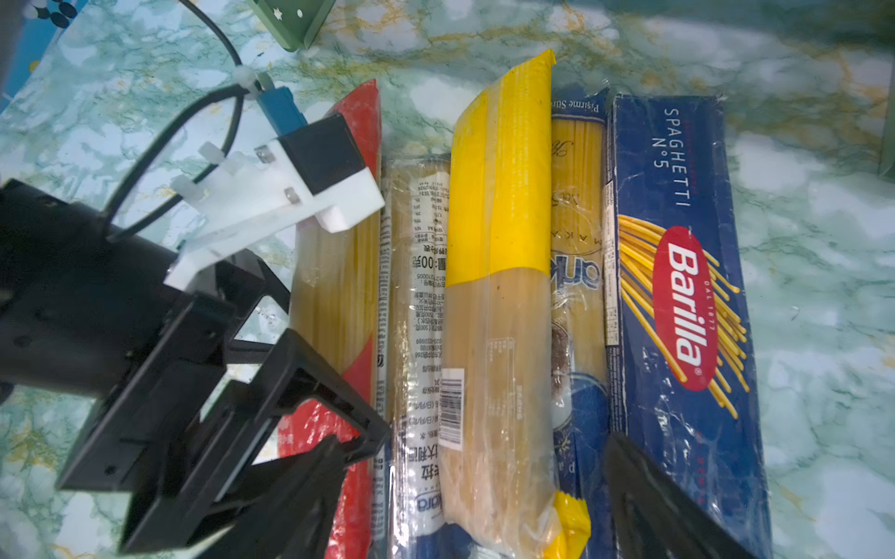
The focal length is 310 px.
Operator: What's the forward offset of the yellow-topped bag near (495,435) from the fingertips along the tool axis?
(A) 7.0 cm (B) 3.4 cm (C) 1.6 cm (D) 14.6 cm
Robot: B
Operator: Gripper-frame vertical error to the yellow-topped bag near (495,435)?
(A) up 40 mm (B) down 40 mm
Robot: B
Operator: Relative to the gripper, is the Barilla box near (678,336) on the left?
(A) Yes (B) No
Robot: B
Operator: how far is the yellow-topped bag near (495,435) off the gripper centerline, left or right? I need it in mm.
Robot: right 12 mm
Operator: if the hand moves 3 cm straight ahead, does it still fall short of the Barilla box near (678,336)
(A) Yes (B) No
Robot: A
